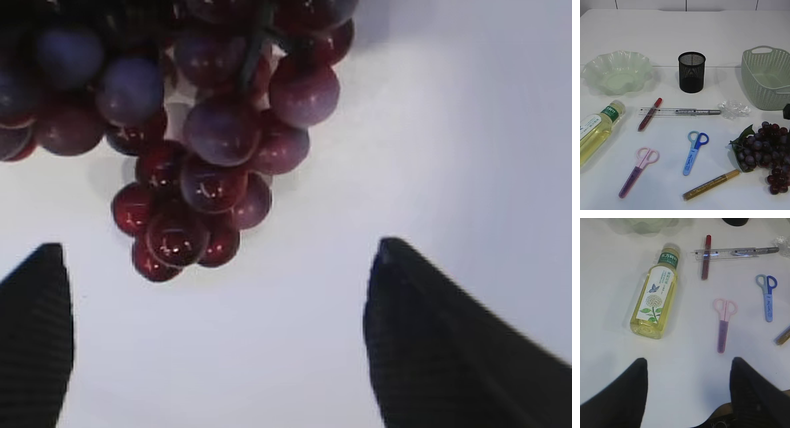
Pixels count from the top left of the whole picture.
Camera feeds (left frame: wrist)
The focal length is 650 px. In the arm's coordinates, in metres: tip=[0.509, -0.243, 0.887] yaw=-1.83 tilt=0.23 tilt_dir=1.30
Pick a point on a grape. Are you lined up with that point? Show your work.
Grape: at (154, 27)
Spot straight below the gripper: (254, 145)
Offset right in the image ≈ -0.029 m
Offset up in the image ≈ 0.026 m
Image right, in the arm's axes = (cos(yaw), sin(yaw)) = (cos(-1.83), sin(-1.83)) = (-0.256, -0.967)
Image up, in the arm's axes = (-sin(yaw), cos(yaw)) = (0.967, -0.256)
Move = offset right × image right + offset up × image up = -0.029 × (-0.256, -0.967) + 0.026 × (0.967, -0.256) = (0.033, 0.021) m
Goal = tip + move = (0.509, -0.243) + (0.033, 0.021) = (0.542, -0.222) m
Length of the move = √(0.033² + 0.021²) = 0.039 m
Lined up (within 0.02 m)? 0.039 ≥ 0.02, so no
